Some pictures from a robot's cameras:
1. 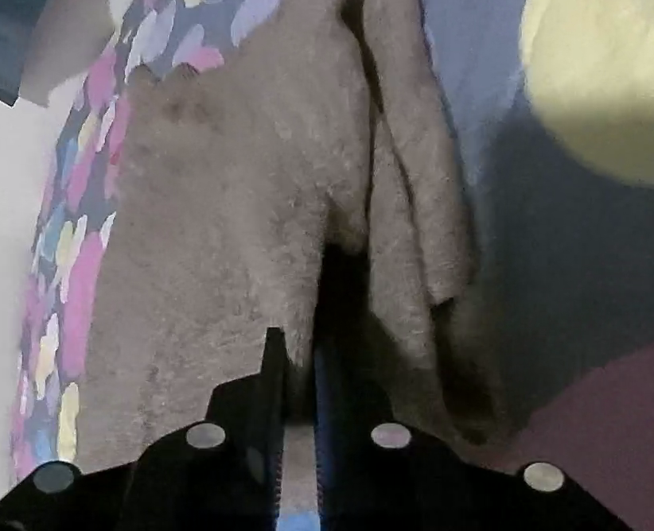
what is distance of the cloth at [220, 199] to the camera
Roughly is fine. 22 cm
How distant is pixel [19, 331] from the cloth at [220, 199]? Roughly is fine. 114 cm
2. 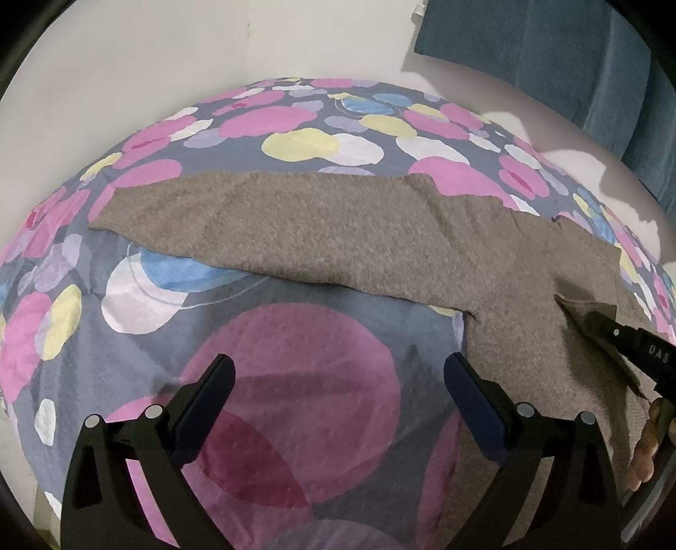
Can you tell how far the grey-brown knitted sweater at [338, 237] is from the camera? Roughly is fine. 20 cm
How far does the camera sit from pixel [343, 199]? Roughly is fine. 23 cm
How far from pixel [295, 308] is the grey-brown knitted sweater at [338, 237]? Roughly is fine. 7 cm
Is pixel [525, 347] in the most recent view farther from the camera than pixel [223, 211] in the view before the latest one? nope
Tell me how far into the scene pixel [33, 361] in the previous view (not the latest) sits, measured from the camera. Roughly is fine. 74 cm
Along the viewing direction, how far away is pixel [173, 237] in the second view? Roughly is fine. 18 cm
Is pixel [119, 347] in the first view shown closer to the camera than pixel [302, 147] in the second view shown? yep
